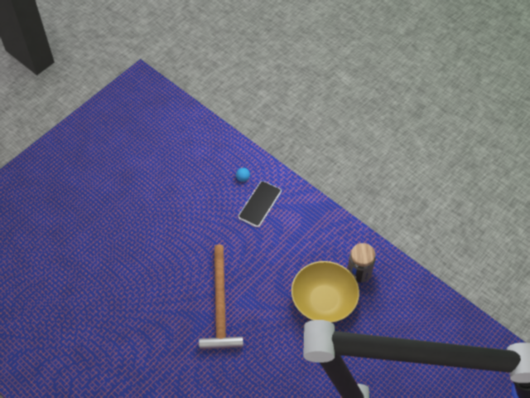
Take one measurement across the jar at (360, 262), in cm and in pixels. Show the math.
Physical size ~ 6.6 cm
Opposite edges: (348, 260), (373, 265)
Size in the image = sqrt((373 - 348)**2 + (265 - 260)**2) = 25 px
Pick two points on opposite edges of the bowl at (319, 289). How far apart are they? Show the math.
Physical size ~ 17.4 cm
Opposite edges: (291, 286), (358, 295)
Size in the image = sqrt((358 - 291)**2 + (295 - 286)**2) = 68 px
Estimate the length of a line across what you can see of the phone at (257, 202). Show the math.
Physical size ~ 6.6 cm
Opposite edges: (250, 198), (269, 210)
Size in the image = sqrt((269 - 250)**2 + (210 - 198)**2) = 22 px
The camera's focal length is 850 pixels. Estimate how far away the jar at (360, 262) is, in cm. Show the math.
Distance from the camera = focal length * physical size / size in the image = 850 * 6.6 / 25 = 224.4 cm
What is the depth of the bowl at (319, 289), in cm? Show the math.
Distance from the camera = focal length * physical size / size in the image = 850 * 17.4 / 68 = 217.5 cm
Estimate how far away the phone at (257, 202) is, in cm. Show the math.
Distance from the camera = focal length * physical size / size in the image = 850 * 6.6 / 22 = 255.0 cm
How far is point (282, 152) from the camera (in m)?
3.50
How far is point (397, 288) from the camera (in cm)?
225.3
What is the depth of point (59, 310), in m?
2.21
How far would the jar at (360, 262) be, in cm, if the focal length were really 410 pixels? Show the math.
Distance from the camera = focal length * physical size / size in the image = 410 * 6.6 / 25 = 108.2 cm
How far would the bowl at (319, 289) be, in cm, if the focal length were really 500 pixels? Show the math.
Distance from the camera = focal length * physical size / size in the image = 500 * 17.4 / 68 = 127.9 cm
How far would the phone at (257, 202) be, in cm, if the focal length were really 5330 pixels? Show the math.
Distance from the camera = focal length * physical size / size in the image = 5330 * 6.6 / 22 = 1599.0 cm
